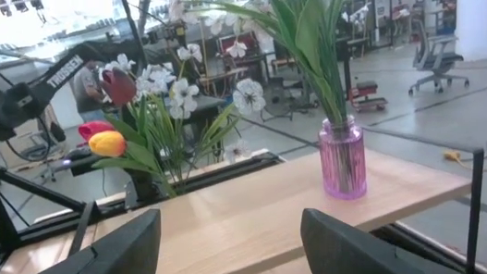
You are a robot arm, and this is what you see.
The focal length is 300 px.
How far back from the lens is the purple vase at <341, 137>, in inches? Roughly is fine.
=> 12 inches.
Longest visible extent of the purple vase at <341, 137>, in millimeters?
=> 79 millimeters.
